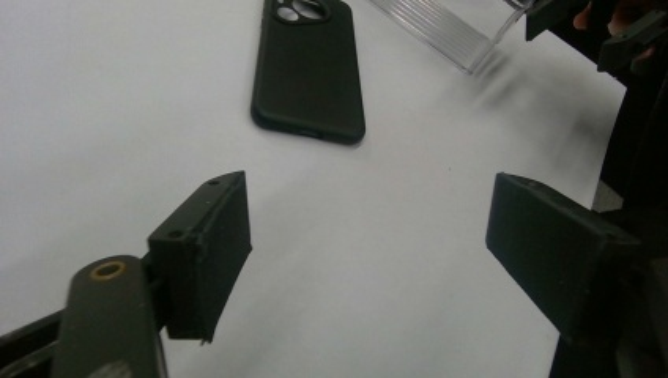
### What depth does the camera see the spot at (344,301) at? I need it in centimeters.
17.7cm.

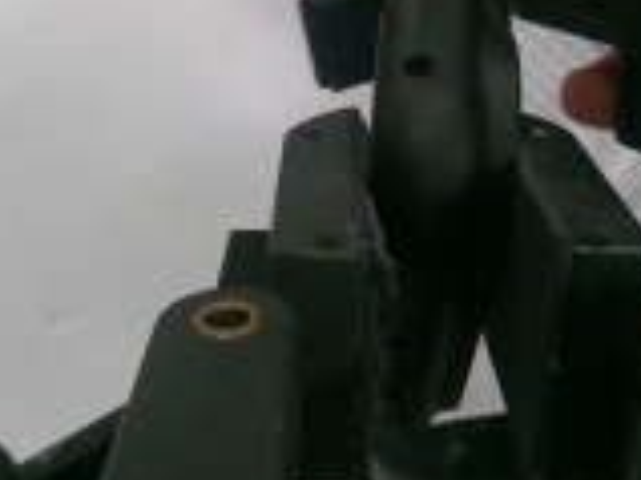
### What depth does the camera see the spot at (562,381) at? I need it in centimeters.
8.0cm.

